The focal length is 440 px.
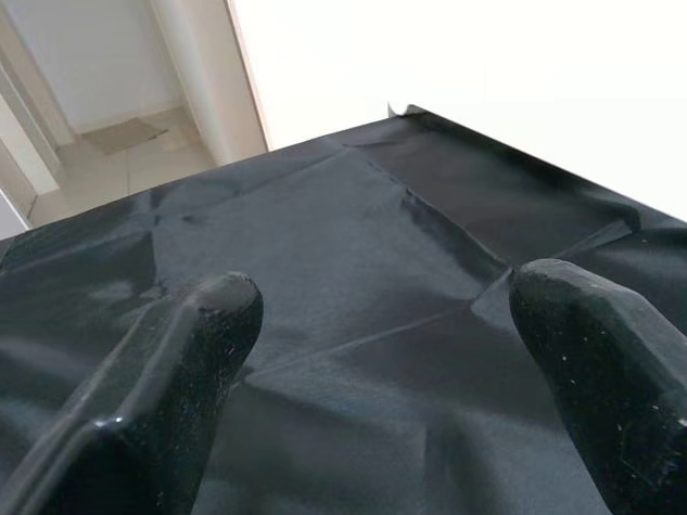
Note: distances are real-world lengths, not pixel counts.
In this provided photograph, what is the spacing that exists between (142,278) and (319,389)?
0.638ft

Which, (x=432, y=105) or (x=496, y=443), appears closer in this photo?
(x=496, y=443)

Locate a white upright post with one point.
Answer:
(204, 72)

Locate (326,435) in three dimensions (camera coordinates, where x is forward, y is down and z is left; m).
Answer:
(0.187, 0.075, 0.007)

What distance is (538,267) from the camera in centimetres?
9.1

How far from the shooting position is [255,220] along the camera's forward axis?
1.212 feet

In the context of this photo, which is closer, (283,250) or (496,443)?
(496,443)

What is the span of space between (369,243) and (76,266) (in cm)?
24.4

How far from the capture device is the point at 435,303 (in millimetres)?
241

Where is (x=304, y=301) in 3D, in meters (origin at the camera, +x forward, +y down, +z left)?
(0.266, 0.027, 0.024)

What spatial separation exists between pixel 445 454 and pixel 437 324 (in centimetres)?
7.1

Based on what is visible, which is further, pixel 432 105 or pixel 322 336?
pixel 432 105

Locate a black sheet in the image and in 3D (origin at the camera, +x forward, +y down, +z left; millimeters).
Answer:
(357, 245), at (309, -8, -9)

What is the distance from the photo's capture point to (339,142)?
490 millimetres

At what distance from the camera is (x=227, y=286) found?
8.7 cm

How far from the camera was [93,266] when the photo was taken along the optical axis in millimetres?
360

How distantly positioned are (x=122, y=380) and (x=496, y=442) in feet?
0.487

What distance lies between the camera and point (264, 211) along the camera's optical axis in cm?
38.0

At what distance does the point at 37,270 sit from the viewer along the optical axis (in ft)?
1.227

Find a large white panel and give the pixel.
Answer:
[485, 84]
